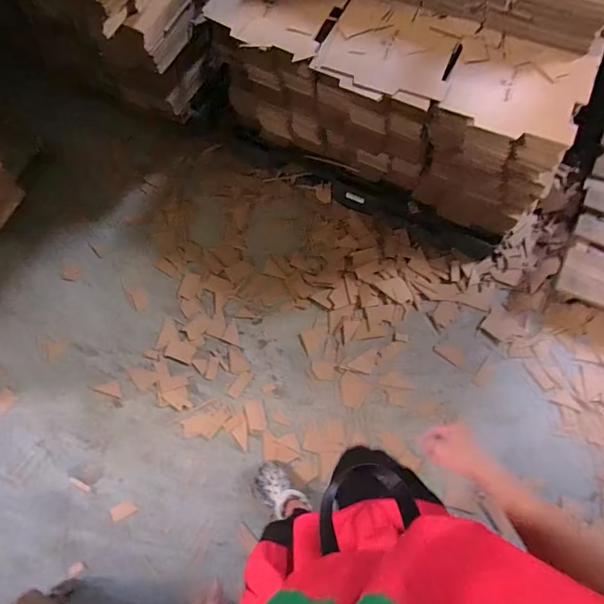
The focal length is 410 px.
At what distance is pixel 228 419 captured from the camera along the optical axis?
4.693ft

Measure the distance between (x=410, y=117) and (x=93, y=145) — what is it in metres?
1.227

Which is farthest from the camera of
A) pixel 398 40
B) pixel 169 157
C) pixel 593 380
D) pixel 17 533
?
pixel 169 157

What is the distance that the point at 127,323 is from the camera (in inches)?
61.15

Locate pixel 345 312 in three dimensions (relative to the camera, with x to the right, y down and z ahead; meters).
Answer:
(0.161, 0.039, 1.573)

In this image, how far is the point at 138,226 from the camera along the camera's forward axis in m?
1.654

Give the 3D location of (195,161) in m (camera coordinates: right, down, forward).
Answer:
(-0.459, -0.600, 1.729)

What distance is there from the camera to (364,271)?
5.304 feet

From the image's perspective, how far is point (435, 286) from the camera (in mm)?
1613

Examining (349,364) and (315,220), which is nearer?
(349,364)

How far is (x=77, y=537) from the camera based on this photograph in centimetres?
131.8

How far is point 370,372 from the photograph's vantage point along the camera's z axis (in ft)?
4.964

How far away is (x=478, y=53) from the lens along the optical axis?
1.193m

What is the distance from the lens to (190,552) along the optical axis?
4.233ft

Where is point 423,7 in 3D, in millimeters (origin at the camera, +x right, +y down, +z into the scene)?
(361, -881, 1225)

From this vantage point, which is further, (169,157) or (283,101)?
(169,157)

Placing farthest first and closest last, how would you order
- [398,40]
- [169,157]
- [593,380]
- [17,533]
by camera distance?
[169,157] → [593,380] → [17,533] → [398,40]

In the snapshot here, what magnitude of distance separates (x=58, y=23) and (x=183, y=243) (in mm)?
867

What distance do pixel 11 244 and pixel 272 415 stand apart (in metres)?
1.181

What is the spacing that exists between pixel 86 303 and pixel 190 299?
0.399m

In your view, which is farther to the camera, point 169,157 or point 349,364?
point 169,157

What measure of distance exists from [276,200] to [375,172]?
0.408 m

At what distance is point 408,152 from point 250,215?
0.644 m
